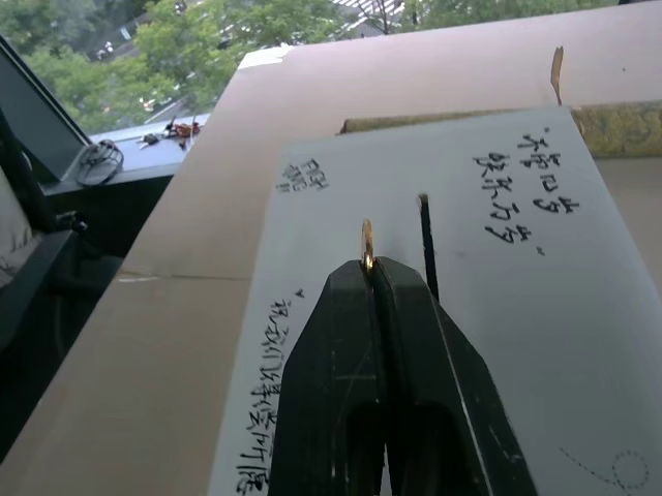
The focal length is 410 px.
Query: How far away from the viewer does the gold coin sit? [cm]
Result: 10.1 cm
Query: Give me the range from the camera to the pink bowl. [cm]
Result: I can't see the pink bowl here.
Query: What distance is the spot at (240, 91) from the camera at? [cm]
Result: 56.7 cm
